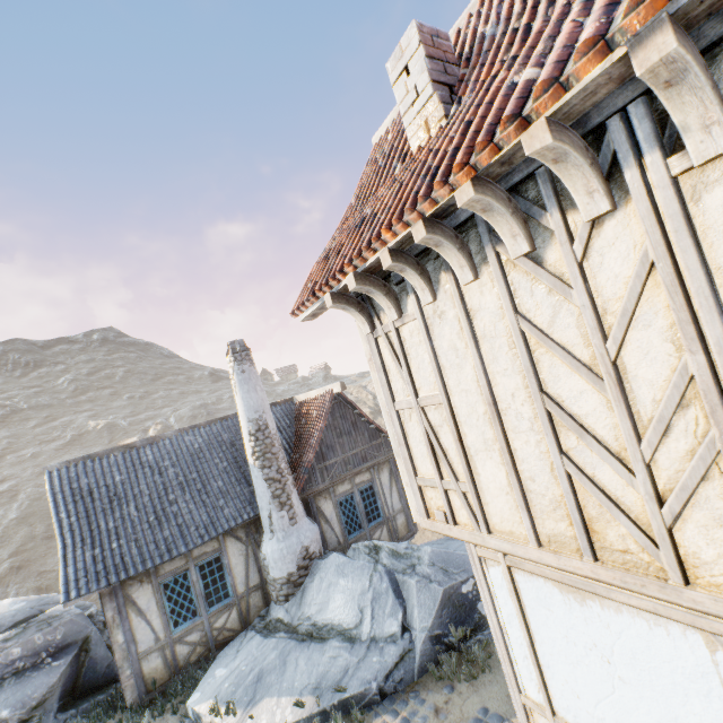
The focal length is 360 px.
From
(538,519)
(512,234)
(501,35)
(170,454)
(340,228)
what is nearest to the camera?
(512,234)

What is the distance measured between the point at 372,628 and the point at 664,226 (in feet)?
29.5

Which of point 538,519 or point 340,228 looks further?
point 340,228

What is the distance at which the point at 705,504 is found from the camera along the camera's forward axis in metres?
2.04

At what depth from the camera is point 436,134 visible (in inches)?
143

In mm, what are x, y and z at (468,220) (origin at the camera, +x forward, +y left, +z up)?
(2922, -863, 1137)

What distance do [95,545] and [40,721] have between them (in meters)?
3.93

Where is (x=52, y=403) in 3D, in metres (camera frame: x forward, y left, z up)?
(69.69, 59.56, -8.17)

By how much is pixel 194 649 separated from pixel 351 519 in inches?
207

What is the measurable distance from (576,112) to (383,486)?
1242 centimetres

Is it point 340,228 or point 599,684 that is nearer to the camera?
point 599,684

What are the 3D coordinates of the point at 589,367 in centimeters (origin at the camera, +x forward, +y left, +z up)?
(240, -151, -4)

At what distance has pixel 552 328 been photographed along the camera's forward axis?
255 cm

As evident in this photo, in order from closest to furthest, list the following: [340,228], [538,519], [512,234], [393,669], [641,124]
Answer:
1. [641,124]
2. [512,234]
3. [538,519]
4. [340,228]
5. [393,669]

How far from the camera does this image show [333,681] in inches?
280

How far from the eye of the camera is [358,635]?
795 centimetres

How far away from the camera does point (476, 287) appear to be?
301 cm

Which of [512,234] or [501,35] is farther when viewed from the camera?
[501,35]

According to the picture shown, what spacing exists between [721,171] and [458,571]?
8727 mm

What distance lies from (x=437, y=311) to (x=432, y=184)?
3.82ft

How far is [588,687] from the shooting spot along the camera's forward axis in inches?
142

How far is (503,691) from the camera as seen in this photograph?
6320 millimetres

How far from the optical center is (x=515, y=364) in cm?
285
